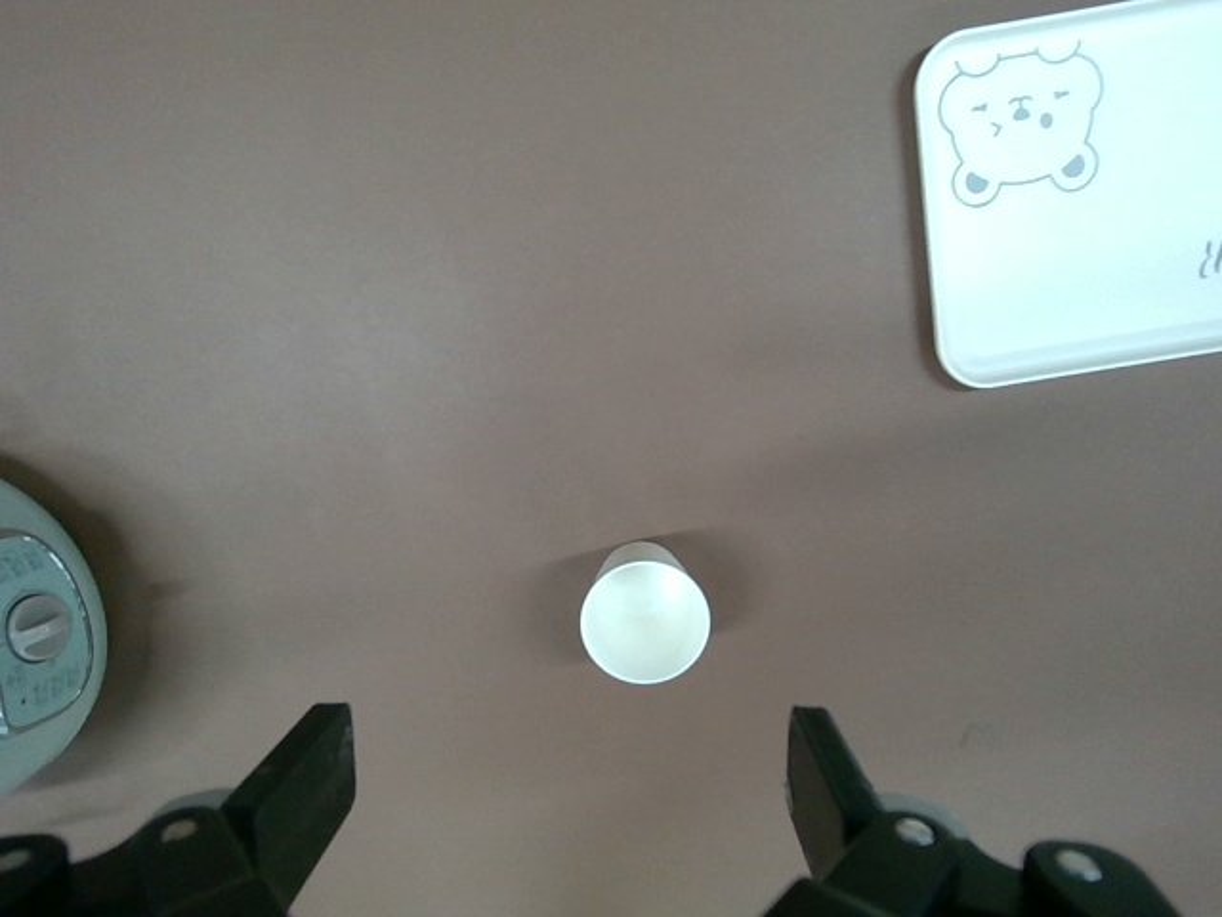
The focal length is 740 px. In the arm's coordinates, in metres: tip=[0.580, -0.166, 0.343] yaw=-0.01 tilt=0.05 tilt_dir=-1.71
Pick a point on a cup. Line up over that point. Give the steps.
Cup: at (646, 621)
Going straight down, the gripper lands at: (606, 486)
Error right in the picture ~ 0.025 m
Error up in the picture ~ -0.070 m
Picture right, in the arm's axes = (cos(yaw), sin(yaw)) = (cos(-0.01), sin(-0.01)) = (1.000, -0.010)
Picture up, in the arm's axes = (-sin(yaw), cos(yaw)) = (0.010, 1.000)
Move = error right * picture right + error up * picture up = 0.025 * (1.000, -0.010) + (-0.070) * (0.010, 1.000) = (0.024, -0.070) m
Goal = tip + move = (0.580, -0.166) + (0.024, -0.070) = (0.604, -0.236) m
Length of the move = sqrt(0.024**2 + (-0.070)**2) = 0.074 m
Lined up to begin with (within 0.02 m)? 0.074 >= 0.02, so no
